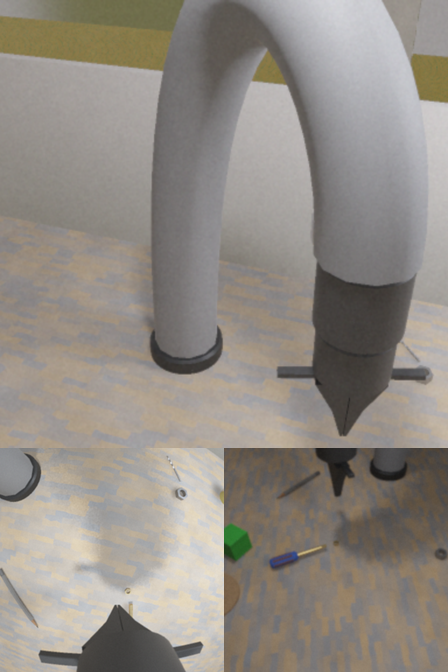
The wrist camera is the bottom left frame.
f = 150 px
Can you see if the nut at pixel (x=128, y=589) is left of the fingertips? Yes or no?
no
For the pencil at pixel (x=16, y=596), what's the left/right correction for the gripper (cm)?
From here, 17.4 centimetres left.
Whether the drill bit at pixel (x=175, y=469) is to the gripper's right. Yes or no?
yes
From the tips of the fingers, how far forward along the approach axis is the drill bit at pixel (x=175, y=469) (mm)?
93 millimetres or so.
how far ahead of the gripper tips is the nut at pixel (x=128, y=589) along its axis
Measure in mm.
84 millimetres in the pointing direction.
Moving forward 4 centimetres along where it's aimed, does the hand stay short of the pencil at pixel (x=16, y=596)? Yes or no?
yes
